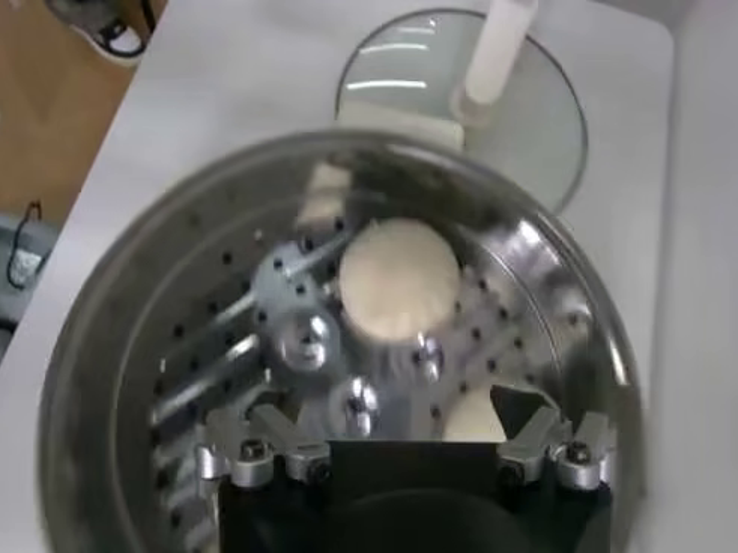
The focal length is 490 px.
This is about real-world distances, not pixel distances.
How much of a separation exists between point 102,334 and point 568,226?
1.461 feet

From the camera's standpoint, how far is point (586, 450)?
0.150m

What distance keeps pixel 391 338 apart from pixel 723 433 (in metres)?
0.301

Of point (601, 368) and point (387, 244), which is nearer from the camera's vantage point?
point (601, 368)

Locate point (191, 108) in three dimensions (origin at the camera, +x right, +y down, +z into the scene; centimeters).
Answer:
(-18.6, -17.6, 51.7)

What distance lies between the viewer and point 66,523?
221 mm

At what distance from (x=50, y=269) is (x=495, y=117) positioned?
476mm

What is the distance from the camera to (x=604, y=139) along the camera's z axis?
551mm

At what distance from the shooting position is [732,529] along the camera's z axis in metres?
0.364

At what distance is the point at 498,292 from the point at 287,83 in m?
0.349

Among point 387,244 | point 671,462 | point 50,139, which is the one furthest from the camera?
point 50,139

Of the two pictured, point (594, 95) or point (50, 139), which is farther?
point (50, 139)

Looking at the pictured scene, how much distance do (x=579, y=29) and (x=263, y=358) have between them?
551 mm

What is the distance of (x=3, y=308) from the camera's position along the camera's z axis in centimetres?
92.6

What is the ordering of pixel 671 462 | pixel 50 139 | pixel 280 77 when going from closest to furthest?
pixel 671 462
pixel 280 77
pixel 50 139

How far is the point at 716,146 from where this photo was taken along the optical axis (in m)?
0.496

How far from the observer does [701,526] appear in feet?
1.288

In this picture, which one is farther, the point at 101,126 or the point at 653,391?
the point at 101,126

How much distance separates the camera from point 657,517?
1.433 ft

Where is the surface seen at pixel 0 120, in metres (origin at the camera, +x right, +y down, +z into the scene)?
(-0.971, -0.410, 1.300)

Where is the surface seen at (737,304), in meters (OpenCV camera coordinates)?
(0.318, 0.024, 0.416)

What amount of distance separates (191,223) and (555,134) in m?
0.426

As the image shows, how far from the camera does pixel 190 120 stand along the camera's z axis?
0.513 metres
